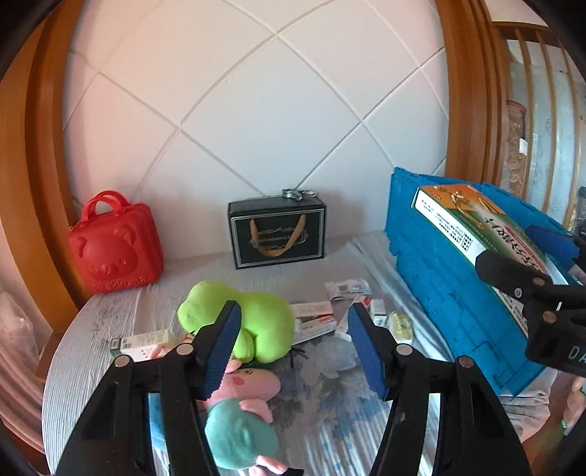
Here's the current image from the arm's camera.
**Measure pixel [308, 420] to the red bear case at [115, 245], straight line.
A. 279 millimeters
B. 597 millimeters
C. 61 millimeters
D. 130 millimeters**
B.

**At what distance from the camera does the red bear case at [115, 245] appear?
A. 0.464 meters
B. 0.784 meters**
A.

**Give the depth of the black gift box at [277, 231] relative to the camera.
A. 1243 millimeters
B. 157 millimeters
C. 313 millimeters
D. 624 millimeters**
D.

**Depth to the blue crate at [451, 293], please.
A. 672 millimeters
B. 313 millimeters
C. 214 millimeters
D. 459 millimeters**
B.

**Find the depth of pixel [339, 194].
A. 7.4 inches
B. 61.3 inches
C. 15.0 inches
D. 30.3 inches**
D.

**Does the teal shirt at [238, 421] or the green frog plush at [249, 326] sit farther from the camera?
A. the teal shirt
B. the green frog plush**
B.

